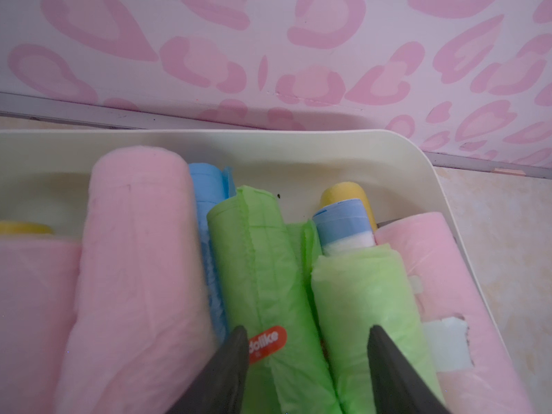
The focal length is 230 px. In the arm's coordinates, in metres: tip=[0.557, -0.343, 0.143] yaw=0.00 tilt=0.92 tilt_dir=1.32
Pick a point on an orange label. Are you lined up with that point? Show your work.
Orange label: pixel (268, 344)
Where the gripper would land if lowered straight down: (299, 334)
Offset right in the image ≈ -0.014 m
Offset up in the image ≈ -0.003 m
Image right, in the arm's axes = (cos(yaw), sin(yaw)) = (cos(0.00), sin(0.00)) = (1.000, 0.000)
Image up, in the arm's axes = (-sin(yaw), cos(yaw)) = (0.000, 1.000)
Move = offset right × image right + offset up × image up = -0.014 × (1.000, 0.000) + (-0.003) × (0.000, 1.000) = (-0.014, -0.003) m
Goal = tip + move = (0.557, -0.343) + (-0.014, -0.003) = (0.543, -0.346) m
Distance to move = √((-0.014)² + (-0.003)²) = 0.014 m
Lined up (within 0.02 m)? 0.014 < 0.02, so yes
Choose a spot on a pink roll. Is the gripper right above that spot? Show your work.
Pink roll: pixel (138, 250)
Where the gripper would land if lowered straight down: (299, 334)
Offset right in the image ≈ -0.070 m
Offset up in the image ≈ 0.031 m
Image right, in the arm's axes = (cos(yaw), sin(yaw)) = (cos(0.00), sin(0.00)) = (1.000, 0.000)
Image up, in the arm's axes = (-sin(yaw), cos(yaw)) = (0.000, 1.000)
Move = offset right × image right + offset up × image up = -0.070 × (1.000, 0.000) + 0.031 × (0.000, 1.000) = (-0.070, 0.031) m
Goal = tip + move = (0.557, -0.343) + (-0.070, 0.031) = (0.487, -0.312) m
Distance to move = √((-0.070)² + 0.031²) = 0.077 m
Lined up (within 0.02 m)? 0.077 ≥ 0.02, so no
